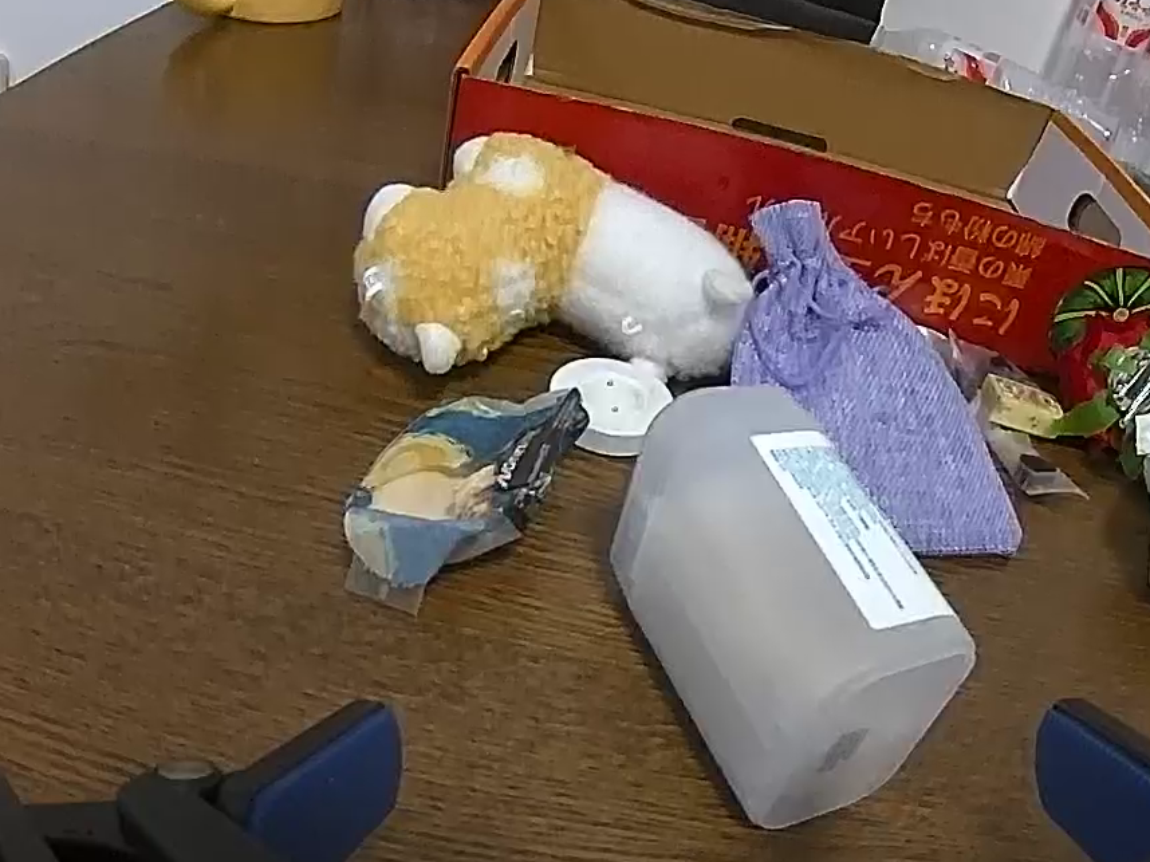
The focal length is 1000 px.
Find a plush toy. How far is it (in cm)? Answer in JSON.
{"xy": [542, 268], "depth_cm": 31.3}
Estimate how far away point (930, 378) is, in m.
0.329
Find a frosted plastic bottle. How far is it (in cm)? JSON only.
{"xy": [790, 603], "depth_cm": 19.3}
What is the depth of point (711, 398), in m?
0.226
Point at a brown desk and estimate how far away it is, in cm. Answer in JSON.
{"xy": [56, 397], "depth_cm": 25.7}
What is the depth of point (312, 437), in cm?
27.7
